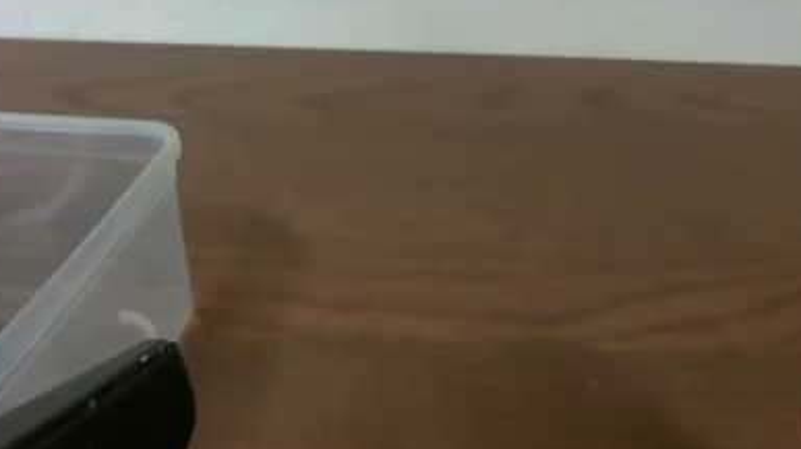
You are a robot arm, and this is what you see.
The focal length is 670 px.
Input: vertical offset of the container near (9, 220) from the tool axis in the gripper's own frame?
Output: down 10.5 cm
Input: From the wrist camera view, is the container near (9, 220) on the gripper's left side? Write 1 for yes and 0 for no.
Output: 1
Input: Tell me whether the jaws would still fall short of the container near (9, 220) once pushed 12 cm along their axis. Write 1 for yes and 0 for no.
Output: 1
